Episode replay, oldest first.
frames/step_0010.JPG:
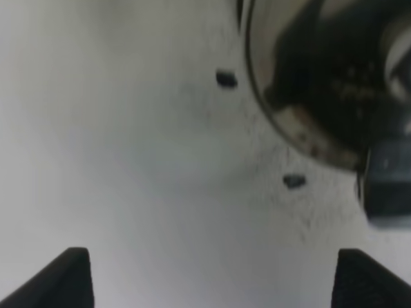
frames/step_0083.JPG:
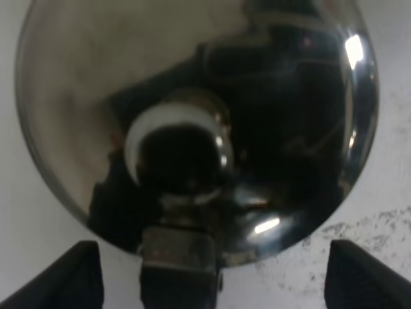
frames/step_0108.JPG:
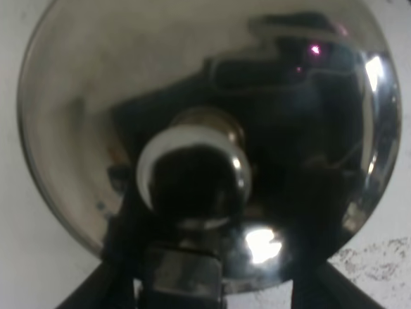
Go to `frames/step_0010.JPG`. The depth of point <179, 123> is two hundred twenty-nine millimetres.
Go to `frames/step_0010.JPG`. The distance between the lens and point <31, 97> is two hundred forty-three millimetres.
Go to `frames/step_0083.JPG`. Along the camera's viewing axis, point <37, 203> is two hundred eleven millimetres out.
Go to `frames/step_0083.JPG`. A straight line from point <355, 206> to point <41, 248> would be one hundred seventy millimetres long.
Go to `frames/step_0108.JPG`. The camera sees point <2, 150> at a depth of two hundred millimetres.
